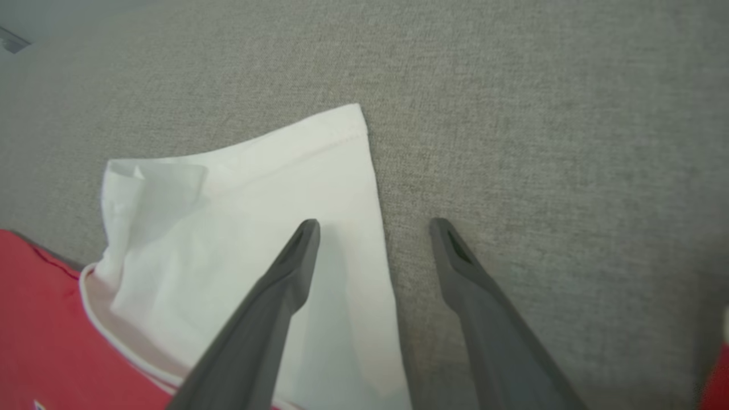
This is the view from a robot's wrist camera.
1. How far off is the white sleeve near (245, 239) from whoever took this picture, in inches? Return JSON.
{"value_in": 4.6}
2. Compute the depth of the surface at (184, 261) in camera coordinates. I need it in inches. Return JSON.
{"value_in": 4.6}
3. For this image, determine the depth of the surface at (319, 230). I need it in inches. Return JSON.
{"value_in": 4.0}
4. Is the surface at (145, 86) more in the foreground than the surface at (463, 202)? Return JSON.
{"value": false}
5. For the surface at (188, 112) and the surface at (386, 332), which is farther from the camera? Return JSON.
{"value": "surface at (188, 112)"}
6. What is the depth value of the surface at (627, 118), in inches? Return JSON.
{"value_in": 3.6}
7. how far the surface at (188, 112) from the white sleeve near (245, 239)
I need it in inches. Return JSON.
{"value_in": 3.7}
